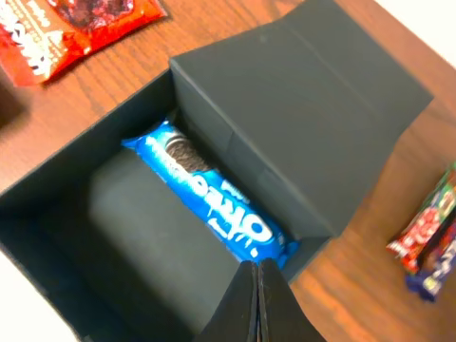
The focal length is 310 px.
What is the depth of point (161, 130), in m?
0.281
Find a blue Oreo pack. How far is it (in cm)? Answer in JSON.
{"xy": [249, 232], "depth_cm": 27.6}
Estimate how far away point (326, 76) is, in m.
0.361
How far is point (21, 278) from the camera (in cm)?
27.7
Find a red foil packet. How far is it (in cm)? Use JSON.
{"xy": [42, 33], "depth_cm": 30.2}
